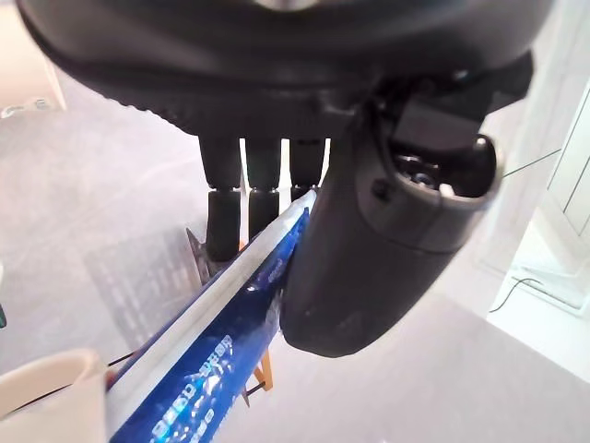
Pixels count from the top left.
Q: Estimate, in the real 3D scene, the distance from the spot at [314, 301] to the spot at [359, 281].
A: About 0.6 in
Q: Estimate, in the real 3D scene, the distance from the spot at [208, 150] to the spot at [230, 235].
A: About 1.5 in
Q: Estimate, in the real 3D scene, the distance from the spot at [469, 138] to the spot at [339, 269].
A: About 1.5 in
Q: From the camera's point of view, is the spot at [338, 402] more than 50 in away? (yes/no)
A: No
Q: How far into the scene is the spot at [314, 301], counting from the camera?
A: About 3.0 in
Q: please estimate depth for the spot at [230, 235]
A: About 5.0 in
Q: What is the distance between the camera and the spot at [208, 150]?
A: About 4.4 in
